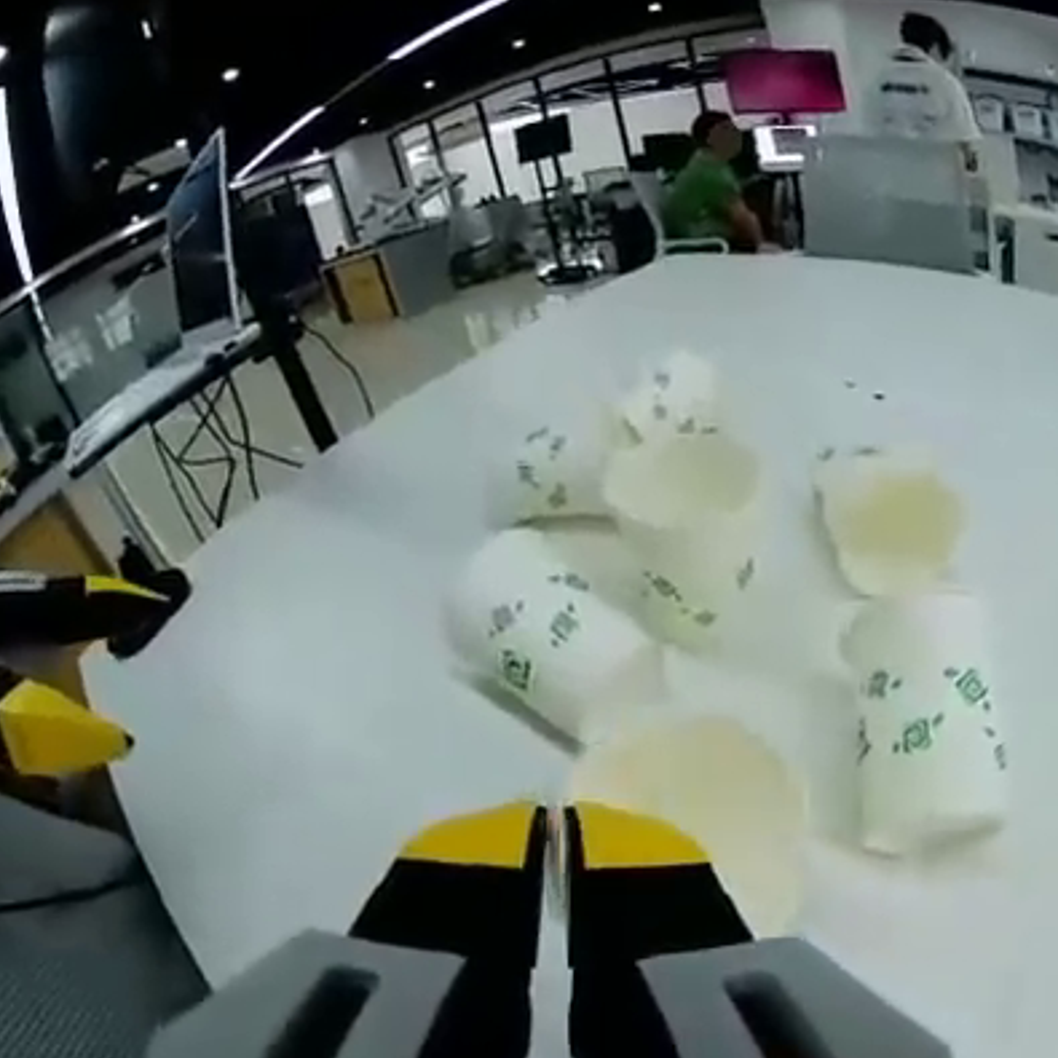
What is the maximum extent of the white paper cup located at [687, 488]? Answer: 100 mm
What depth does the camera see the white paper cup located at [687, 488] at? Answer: 246 mm
